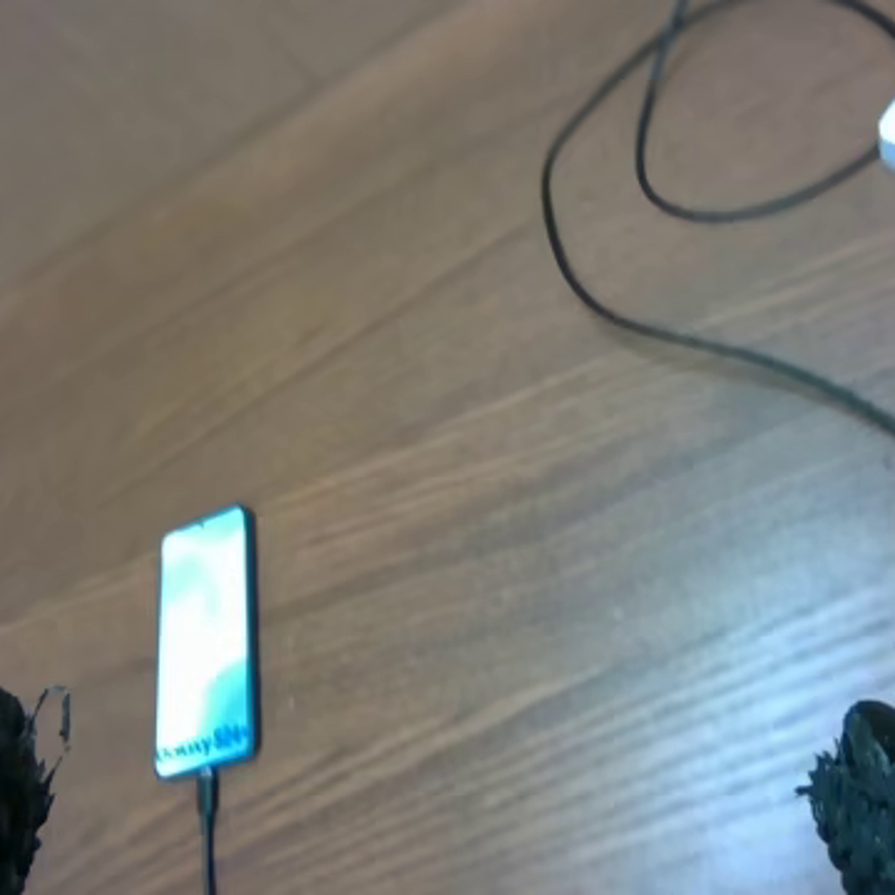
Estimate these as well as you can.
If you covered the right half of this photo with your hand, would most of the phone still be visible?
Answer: yes
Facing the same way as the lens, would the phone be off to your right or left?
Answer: left
